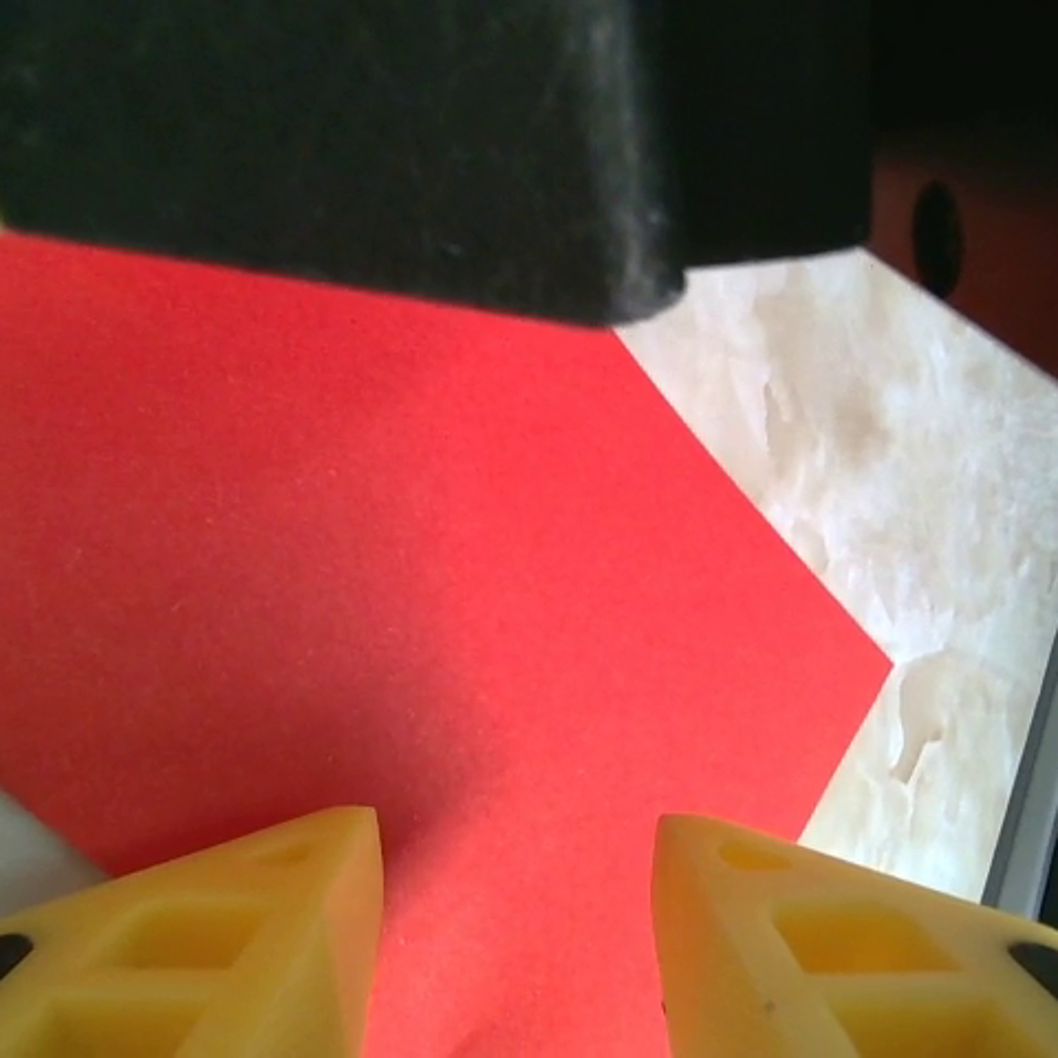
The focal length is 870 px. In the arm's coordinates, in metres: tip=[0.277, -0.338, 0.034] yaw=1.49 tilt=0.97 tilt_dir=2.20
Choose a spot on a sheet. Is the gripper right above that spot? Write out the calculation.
Sheet: at (371, 549)
Where the gripper would land: (405, 826)
Error right in the picture ≈ -0.007 m
Error up in the picture ≈ 0.034 m
Picture right, in the arm's axes = (cos(yaw), sin(yaw)) = (cos(1.49), sin(1.49)) = (0.081, 0.997)
Picture up, in the arm's axes = (-sin(yaw), cos(yaw)) = (-0.997, 0.081)
Move = error right × picture right + error up × picture up = -0.007 × (0.081, 0.997) + 0.034 × (-0.997, 0.081) = (-0.034, -0.004) m
Target = tip + move = (0.277, -0.338) + (-0.034, -0.004) = (0.243, -0.342) m
Length of the move = √((-0.034)² + (-0.004)²) = 0.034 m
Lined up (within 0.02 m)? 0.034 ≥ 0.02, so no
